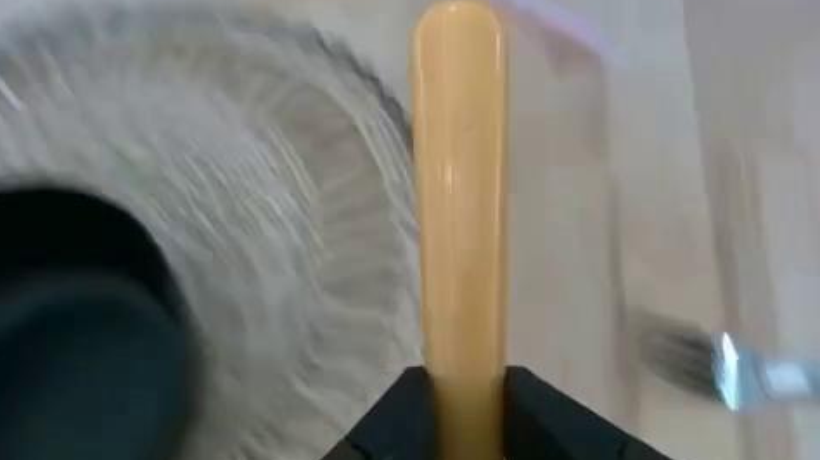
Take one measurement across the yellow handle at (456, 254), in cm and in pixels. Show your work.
Real size: about 1.4 cm
Edges: (422, 254), (506, 254)
Size in pixels = 506 - 422 = 84 px
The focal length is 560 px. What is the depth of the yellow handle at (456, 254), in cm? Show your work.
Distance from the camera = focal length * real size / size in pixels = 560 * 1.4 / 84 = 9.3 cm
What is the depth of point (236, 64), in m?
0.321
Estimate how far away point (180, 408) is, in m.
0.238
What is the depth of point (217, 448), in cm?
23.1
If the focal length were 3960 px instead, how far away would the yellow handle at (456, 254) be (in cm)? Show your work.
Distance from the camera = focal length * real size / size in pixels = 3960 * 1.4 / 84 = 66.0 cm
